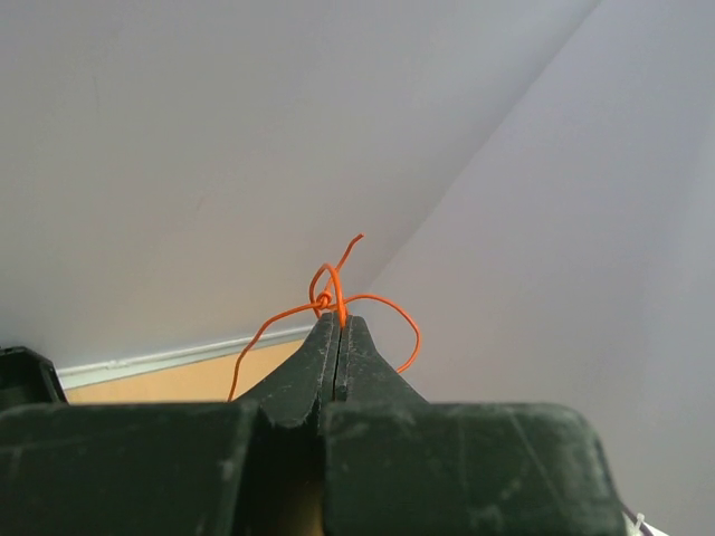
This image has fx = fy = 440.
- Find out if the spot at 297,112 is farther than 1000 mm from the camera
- no
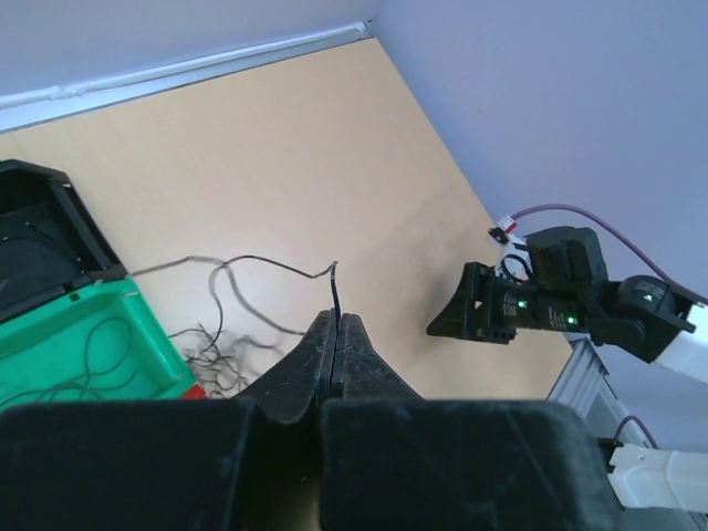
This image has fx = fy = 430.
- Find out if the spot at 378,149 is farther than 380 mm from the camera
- yes
